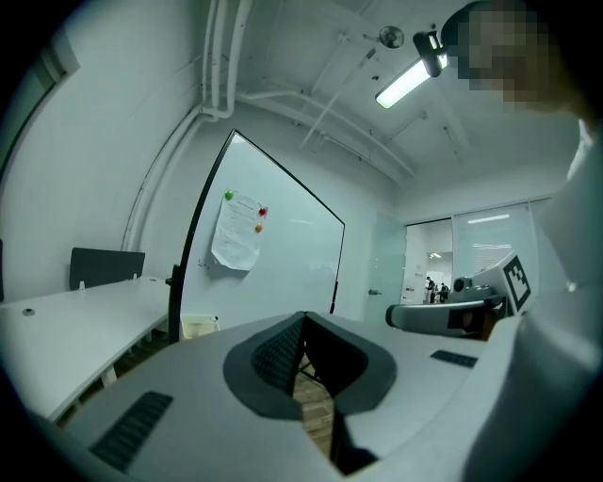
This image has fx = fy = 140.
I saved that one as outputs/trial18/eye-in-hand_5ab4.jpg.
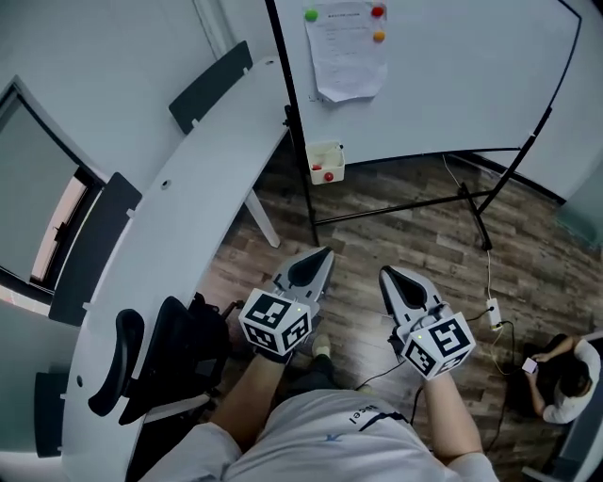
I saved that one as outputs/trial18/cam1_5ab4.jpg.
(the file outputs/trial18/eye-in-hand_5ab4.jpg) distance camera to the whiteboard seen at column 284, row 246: 729 millimetres
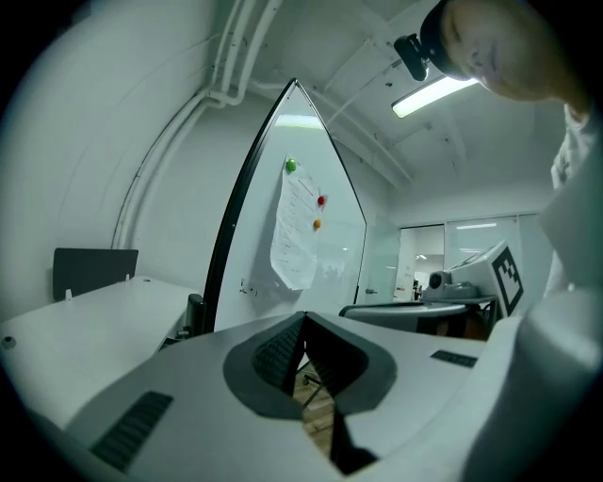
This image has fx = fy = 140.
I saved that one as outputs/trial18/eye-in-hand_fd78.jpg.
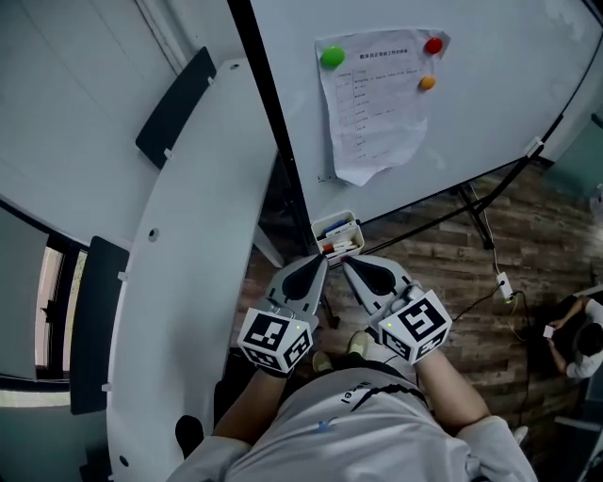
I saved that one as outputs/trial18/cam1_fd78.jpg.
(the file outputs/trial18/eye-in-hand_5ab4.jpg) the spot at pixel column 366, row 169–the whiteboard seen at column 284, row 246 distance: 2691 millimetres
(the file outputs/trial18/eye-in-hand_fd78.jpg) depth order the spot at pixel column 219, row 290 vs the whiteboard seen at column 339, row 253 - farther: the whiteboard seen at column 339, row 253
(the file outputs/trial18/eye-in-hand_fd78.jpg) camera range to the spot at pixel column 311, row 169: 380 millimetres
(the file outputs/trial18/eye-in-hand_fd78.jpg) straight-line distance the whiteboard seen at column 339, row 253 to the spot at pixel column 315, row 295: 255 millimetres
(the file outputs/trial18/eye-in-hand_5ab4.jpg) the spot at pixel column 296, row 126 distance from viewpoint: 2043 millimetres
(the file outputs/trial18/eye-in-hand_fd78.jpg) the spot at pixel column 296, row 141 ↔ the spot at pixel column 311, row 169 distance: 90 millimetres
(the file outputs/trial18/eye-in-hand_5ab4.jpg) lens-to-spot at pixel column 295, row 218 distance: 795 millimetres
